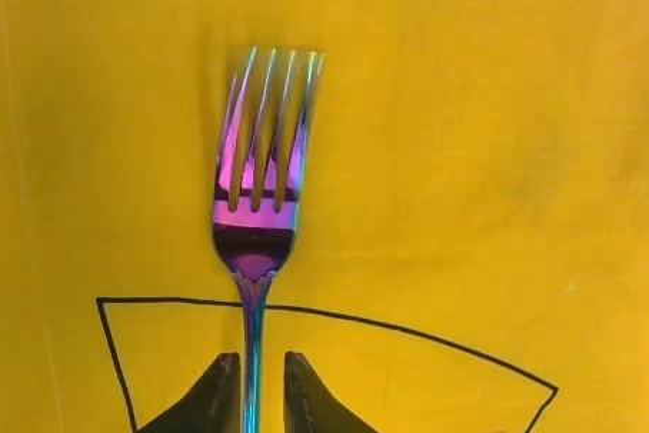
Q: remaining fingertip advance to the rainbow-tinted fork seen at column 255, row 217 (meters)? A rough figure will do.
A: 0.04 meters
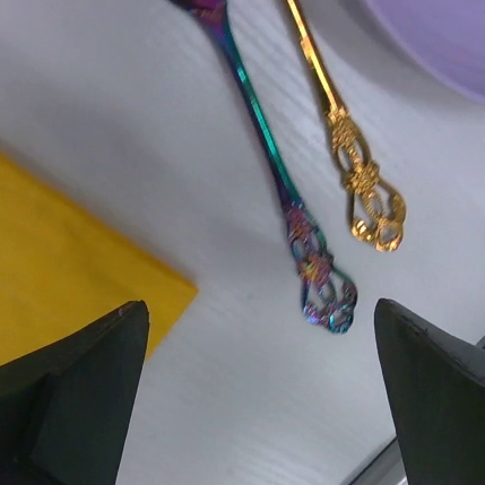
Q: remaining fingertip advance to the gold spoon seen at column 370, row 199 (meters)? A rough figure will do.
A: 0.05 meters
